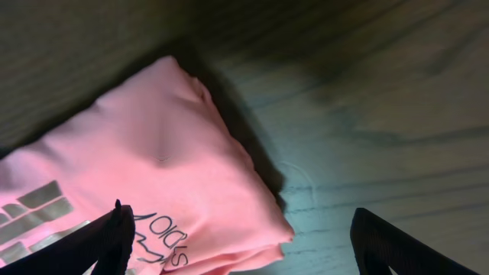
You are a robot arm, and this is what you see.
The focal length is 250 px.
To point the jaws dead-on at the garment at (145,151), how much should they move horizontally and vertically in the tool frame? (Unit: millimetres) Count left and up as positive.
(+41, +22)
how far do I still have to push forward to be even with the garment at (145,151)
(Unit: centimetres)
2.1
